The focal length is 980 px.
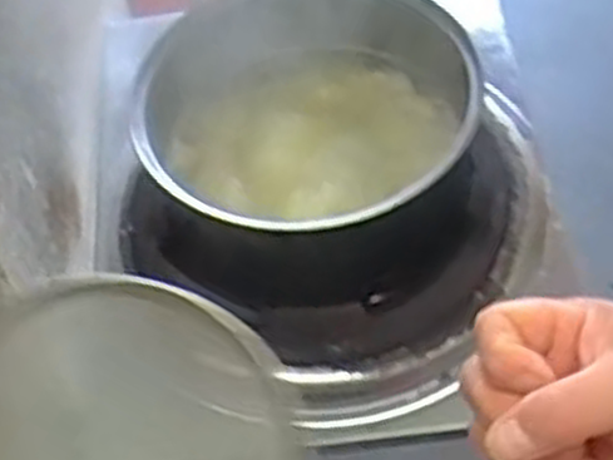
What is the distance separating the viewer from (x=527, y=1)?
2052mm

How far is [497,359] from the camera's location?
368 mm

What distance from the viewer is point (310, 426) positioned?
2.564 ft

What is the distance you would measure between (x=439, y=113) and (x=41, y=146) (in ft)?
1.127

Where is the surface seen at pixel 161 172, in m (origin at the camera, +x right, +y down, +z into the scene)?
(-0.110, -0.043, 0.745)

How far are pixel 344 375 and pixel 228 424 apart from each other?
0.273 meters

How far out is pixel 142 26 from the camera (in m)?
1.098

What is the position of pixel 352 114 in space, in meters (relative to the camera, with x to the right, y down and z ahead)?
(0.041, -0.102, 0.876)

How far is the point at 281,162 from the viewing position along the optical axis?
0.821 meters

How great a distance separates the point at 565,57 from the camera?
1.951 metres

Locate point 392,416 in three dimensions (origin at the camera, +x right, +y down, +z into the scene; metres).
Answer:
(0.070, 0.151, 0.787)

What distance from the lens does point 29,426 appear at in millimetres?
522

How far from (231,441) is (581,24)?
5.470ft

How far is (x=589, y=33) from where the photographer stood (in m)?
1.979

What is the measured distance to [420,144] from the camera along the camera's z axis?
2.801ft
